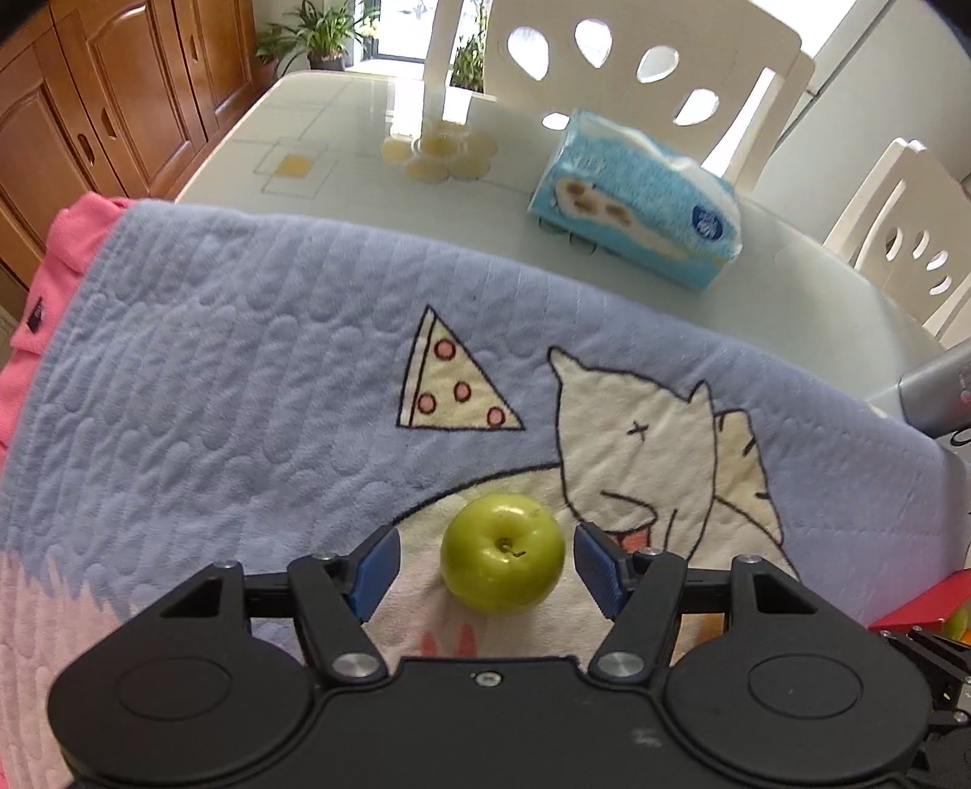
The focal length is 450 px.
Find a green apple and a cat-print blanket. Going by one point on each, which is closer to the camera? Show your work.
Green apple: at (502, 554), depth ≈ 14.4 cm
Cat-print blanket: at (243, 389), depth ≈ 17.5 cm
Comparison: 14.4 < 17.5
Closer: green apple
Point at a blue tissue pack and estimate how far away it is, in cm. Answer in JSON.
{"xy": [638, 201], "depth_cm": 23.4}
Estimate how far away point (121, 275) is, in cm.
17.2
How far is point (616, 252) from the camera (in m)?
0.27
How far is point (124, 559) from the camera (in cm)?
14.3
